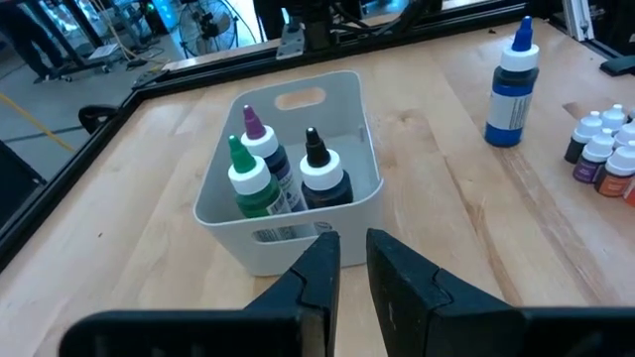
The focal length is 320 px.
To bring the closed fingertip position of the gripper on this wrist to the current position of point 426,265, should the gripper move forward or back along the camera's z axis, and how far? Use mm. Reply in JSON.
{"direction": "back", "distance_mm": 33}

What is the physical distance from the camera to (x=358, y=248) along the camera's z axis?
0.242 metres

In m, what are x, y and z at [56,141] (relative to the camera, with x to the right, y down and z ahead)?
(-2.035, -0.313, 2.450)

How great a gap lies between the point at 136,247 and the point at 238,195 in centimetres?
17.7

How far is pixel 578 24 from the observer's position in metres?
0.437

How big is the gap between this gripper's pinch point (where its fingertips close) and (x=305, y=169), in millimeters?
109

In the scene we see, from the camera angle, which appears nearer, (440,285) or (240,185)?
(440,285)

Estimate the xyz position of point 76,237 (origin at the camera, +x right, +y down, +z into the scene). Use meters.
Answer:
(-0.278, 0.064, 0.363)

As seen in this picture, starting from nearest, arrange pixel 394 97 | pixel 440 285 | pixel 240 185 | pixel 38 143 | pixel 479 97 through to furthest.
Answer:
pixel 440 285, pixel 240 185, pixel 479 97, pixel 394 97, pixel 38 143

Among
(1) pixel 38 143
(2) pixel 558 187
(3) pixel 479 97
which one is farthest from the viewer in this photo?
(1) pixel 38 143

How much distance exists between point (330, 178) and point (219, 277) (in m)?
0.147

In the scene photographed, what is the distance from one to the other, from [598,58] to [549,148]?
7.78 inches

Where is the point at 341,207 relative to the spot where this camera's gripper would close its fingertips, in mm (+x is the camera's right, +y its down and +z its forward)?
(4, -3, 94)

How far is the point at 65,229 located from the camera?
37.8 centimetres

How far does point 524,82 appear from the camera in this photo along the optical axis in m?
0.273

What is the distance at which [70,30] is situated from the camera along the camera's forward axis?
3.539m

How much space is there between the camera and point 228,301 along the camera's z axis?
0.861 feet

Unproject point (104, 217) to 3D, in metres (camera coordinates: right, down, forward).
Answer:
(-0.256, 0.043, 0.378)

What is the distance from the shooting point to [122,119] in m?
0.558

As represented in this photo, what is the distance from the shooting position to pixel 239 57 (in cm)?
62.3

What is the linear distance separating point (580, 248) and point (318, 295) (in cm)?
25.6

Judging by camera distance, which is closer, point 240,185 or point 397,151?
point 240,185

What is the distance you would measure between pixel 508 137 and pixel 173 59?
3611 millimetres

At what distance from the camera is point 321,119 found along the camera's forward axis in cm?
37.2

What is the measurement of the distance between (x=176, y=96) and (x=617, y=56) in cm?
66.7

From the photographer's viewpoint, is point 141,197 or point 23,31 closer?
point 141,197

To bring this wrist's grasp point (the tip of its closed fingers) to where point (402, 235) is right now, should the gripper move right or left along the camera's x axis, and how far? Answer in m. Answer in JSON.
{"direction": "right", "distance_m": 0.060}
